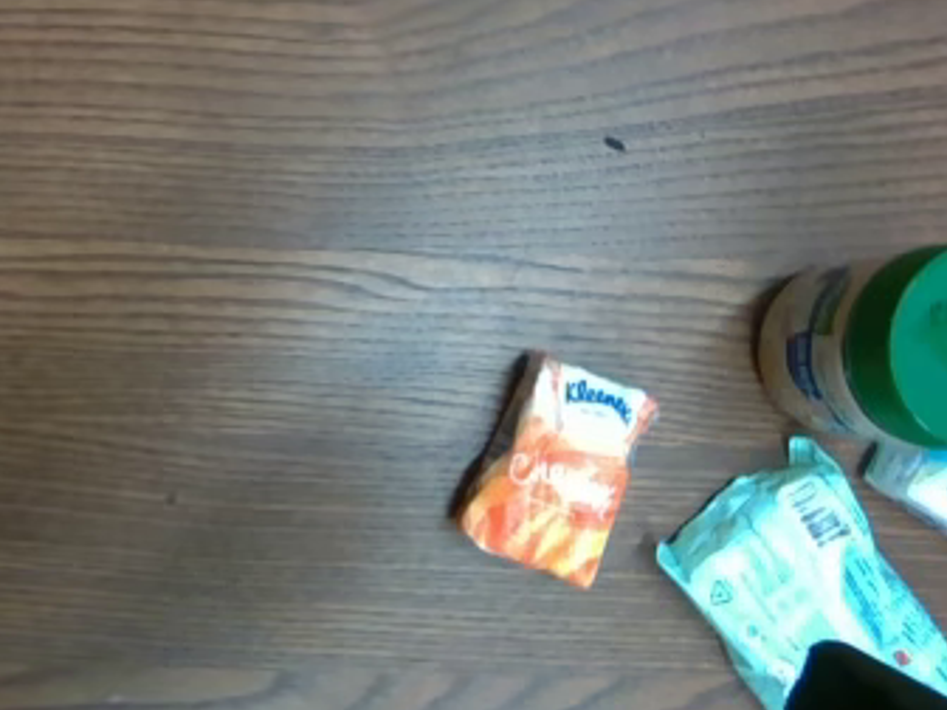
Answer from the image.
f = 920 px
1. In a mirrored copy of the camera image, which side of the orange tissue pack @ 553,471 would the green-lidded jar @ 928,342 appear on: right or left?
Left.
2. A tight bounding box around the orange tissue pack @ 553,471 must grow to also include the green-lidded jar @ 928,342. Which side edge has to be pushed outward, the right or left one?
Right.
